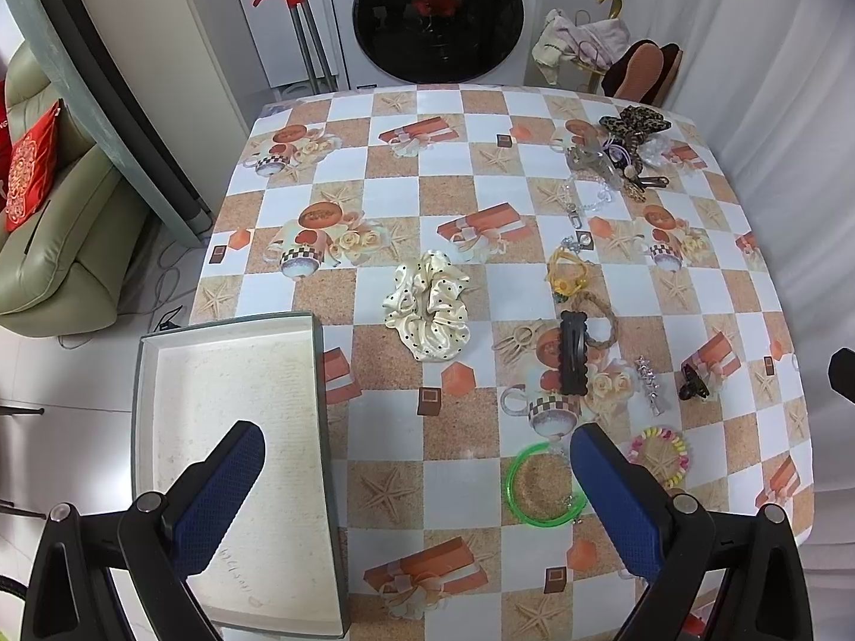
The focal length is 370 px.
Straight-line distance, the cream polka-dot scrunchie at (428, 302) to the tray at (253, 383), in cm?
Around 18.5 cm, point to point.
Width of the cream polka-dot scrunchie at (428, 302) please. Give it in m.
About 0.074 m across.
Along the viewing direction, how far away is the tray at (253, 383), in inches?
12.9 in from the camera.
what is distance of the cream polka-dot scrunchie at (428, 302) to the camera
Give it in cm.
About 32.3 cm from the camera.
